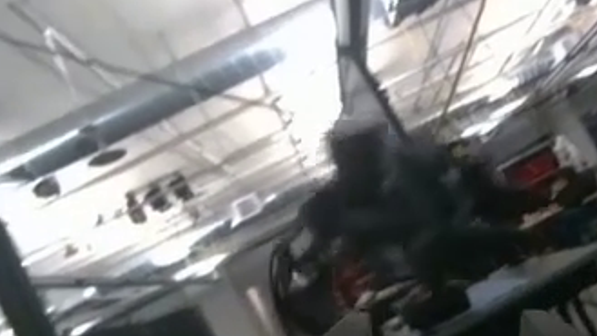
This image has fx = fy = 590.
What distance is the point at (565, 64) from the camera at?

4.86 m

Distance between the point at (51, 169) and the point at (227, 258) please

1.57 m

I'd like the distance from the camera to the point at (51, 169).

3.94 m

